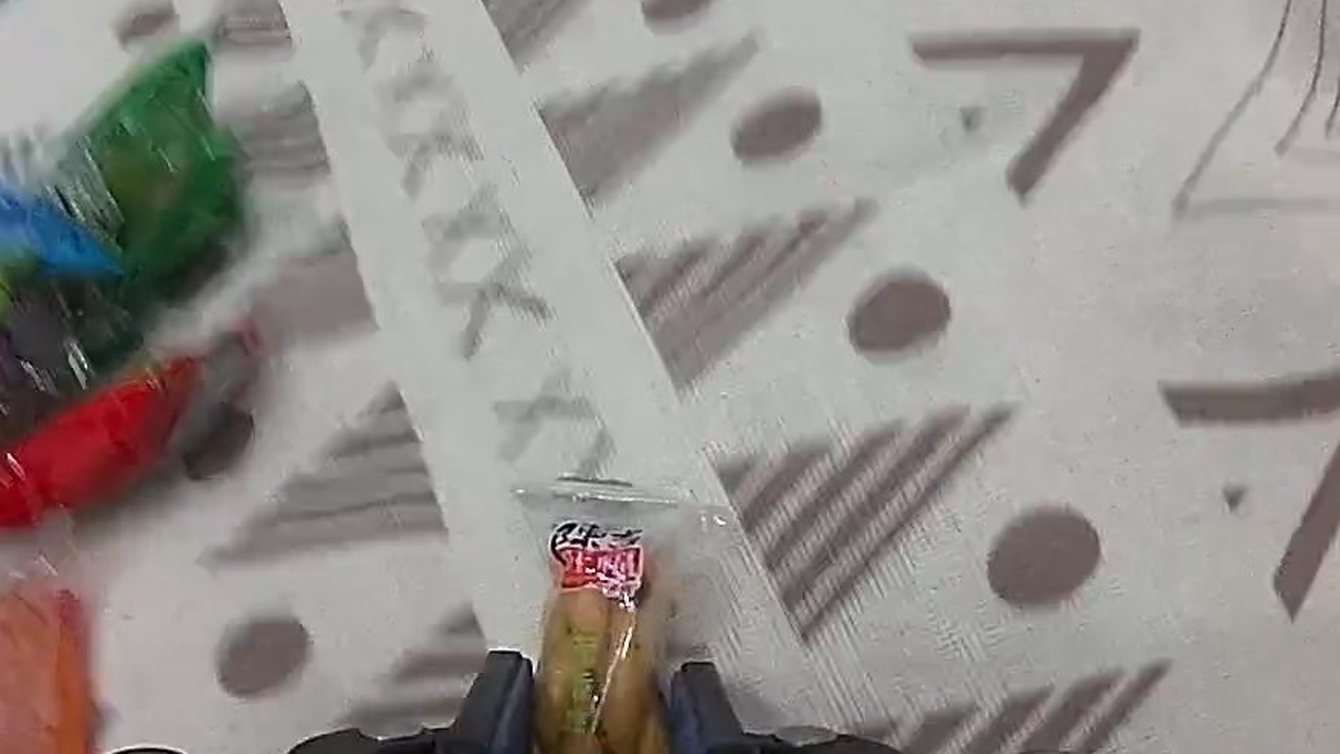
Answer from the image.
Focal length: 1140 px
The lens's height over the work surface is 16.9 cm.
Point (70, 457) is 2.0 cm above the work surface.
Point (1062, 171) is 0.0 cm above the work surface.
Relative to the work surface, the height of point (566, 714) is 3.5 cm.
